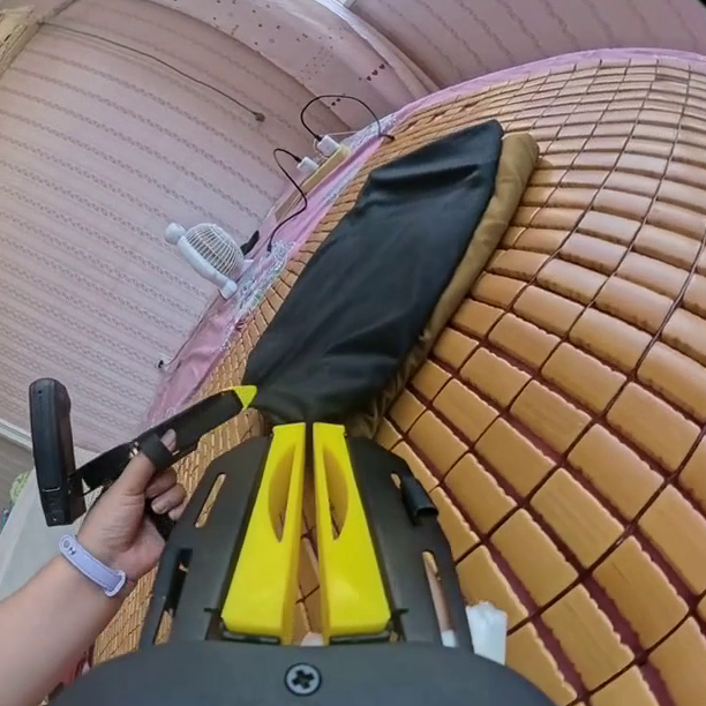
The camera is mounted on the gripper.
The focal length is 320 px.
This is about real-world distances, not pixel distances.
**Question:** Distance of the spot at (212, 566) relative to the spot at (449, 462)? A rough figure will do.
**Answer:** 13 centimetres

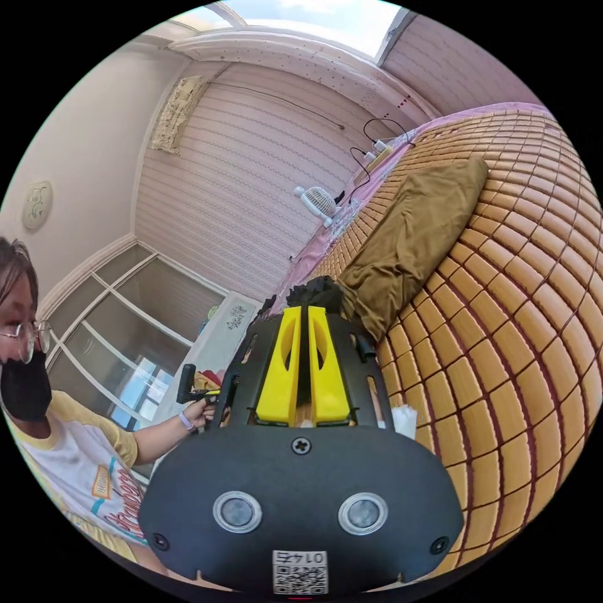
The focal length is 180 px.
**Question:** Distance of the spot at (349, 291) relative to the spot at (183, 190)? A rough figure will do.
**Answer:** 242 centimetres

